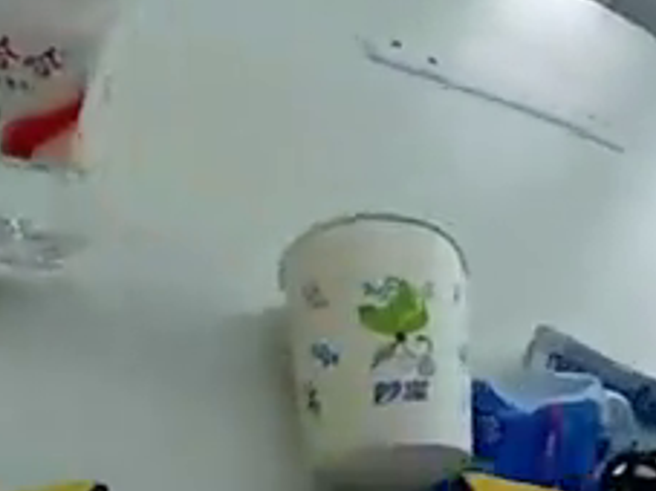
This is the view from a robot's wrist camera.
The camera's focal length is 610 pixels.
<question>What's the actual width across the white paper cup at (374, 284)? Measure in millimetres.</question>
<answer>58 millimetres.</answer>
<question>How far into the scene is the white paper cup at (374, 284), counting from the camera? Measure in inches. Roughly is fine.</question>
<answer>8 inches.</answer>
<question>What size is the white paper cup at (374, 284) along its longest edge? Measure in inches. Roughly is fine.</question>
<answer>3 inches.</answer>
